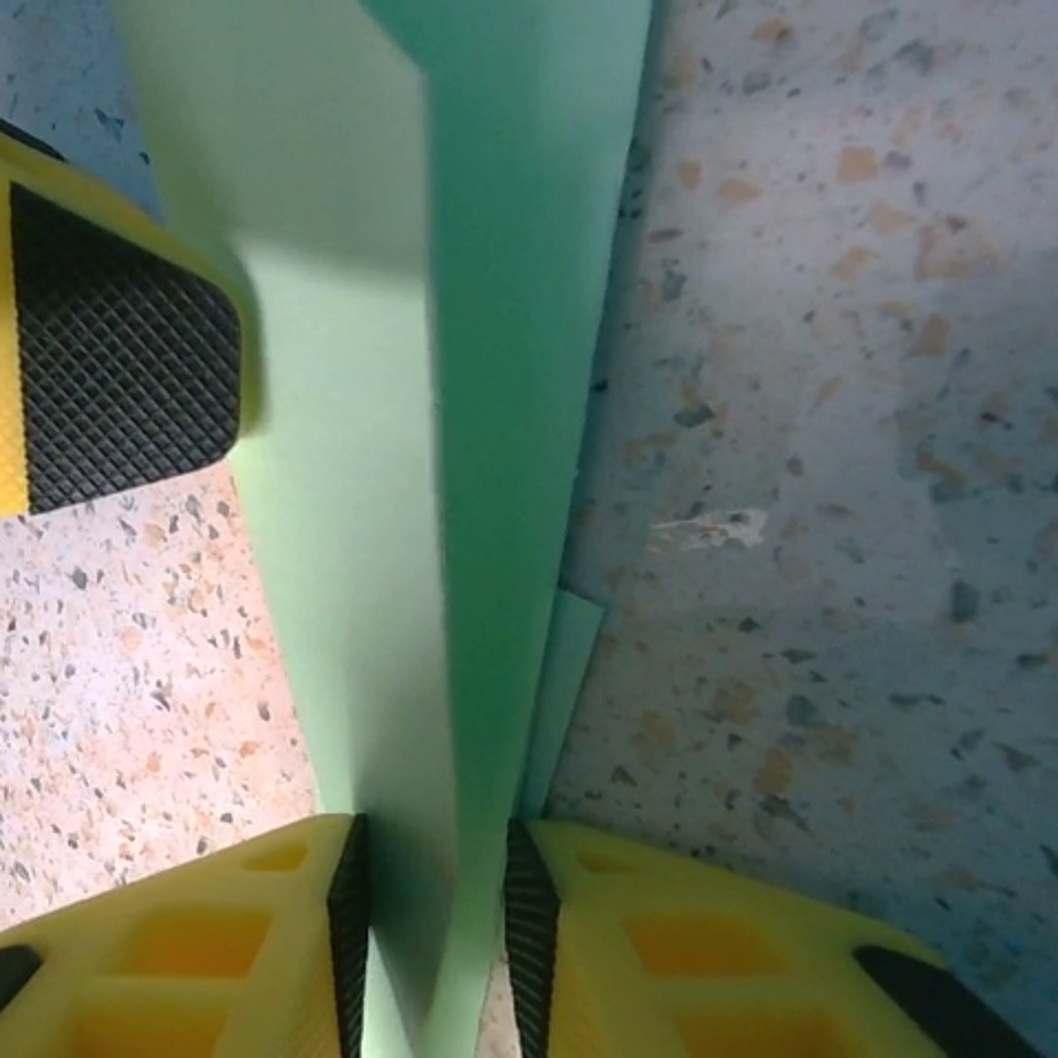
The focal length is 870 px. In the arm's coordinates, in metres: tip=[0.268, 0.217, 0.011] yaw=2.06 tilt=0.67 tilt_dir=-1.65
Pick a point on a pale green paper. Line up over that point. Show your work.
Pale green paper: at (404, 164)
Going straight down, the gripper lands at: (441, 858)
Offset right in the image ≈ 0.004 m
Offset up in the image ≈ 0.069 m
Image right, in the arm's axes = (cos(yaw), sin(yaw)) = (cos(2.06), sin(2.06)) = (-0.470, 0.883)
Image up, in the arm's axes = (-sin(yaw), cos(yaw)) = (-0.883, -0.470)
Move = offset right × image right + offset up × image up = 0.004 × (-0.470, 0.883) + 0.069 × (-0.883, -0.470) = (-0.063, -0.029) m
Target = tip + move = (0.268, 0.217) + (-0.063, -0.029) = (0.205, 0.188) m
Distance to move = √((-0.063)² + (-0.029)²) = 0.069 m
Lined up before moving (within 0.02 m)? 0.069 ≥ 0.02, so no
